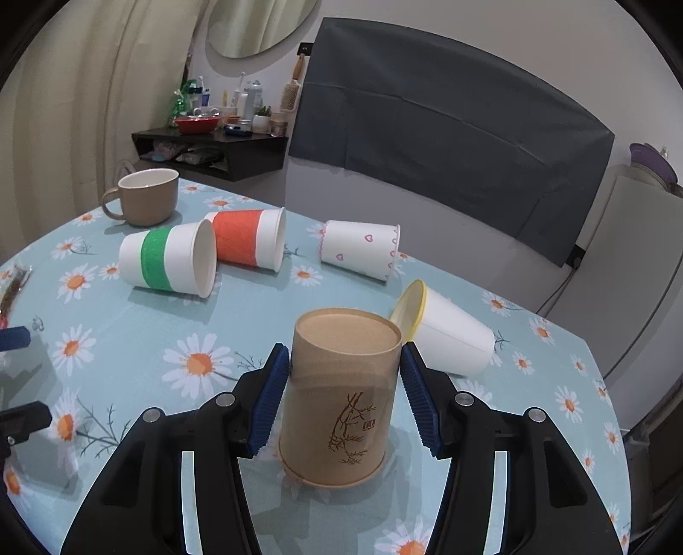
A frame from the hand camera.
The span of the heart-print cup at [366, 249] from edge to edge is 6.1 centimetres.
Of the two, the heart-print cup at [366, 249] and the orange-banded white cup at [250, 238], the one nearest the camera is the orange-banded white cup.
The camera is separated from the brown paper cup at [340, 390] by 10.2 centimetres.
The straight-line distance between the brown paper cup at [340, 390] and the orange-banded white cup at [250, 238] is 20.4 centimetres.
